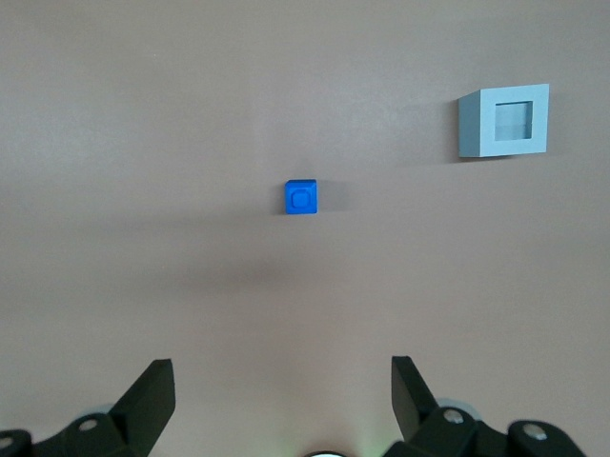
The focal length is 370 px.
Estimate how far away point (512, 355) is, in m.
0.651
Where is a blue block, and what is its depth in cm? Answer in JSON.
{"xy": [502, 119], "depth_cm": 50.7}
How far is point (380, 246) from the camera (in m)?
0.617
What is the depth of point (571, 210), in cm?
59.6
